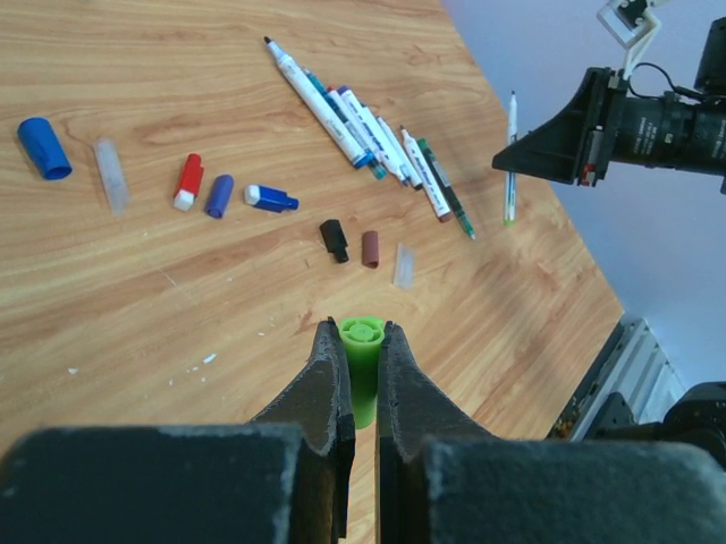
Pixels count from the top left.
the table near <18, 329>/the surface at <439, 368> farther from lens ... The surface at <439, 368>
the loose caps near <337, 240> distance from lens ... 14.8 in
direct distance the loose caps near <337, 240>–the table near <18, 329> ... 8.2 in
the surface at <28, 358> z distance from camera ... 9.1 in
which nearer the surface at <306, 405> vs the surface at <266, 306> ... The surface at <306, 405>
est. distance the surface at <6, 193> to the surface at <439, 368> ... 12.4 in
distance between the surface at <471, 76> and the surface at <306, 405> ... 27.2 in
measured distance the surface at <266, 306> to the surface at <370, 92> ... 11.3 in
